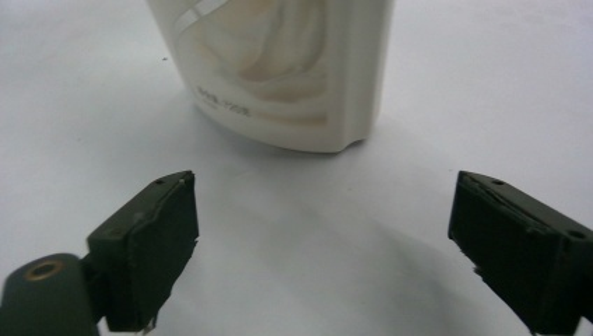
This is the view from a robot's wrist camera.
- What distance is the white bottle at pixel [280, 72] from the camera at in inches? Return JSON.
- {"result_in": 4.0}
- What distance is the point at [133, 51] from the camera at in inches? Return JSON.
- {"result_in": 7.6}
- What distance is the point at [469, 133] from the camera at in inches? Return JSON.
- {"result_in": 5.8}
- What distance is the point at [504, 97] from the camera at in inches? Return JSON.
- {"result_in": 6.2}
- What distance is the point at [421, 244] from the camera at in inches? Return JSON.
- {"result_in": 4.7}
